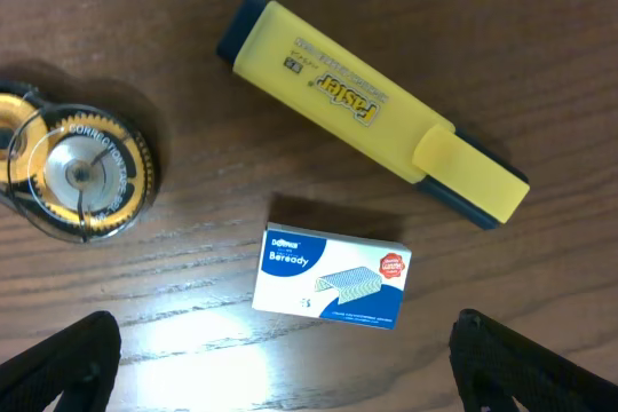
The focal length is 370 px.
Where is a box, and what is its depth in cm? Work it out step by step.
Position in the image: (331, 276)
Edge pixels: (258, 265), (403, 288)
Size in pixels = √((403 − 258)² + (288 − 265)²) = 147 px
Actual size ≈ 5.2 cm
Depth = focal length × actual size / size in pixels = 370 × 5.2 / 147 = 13.1 cm
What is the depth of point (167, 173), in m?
0.138
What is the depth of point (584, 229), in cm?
14.5
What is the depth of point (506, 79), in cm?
13.6
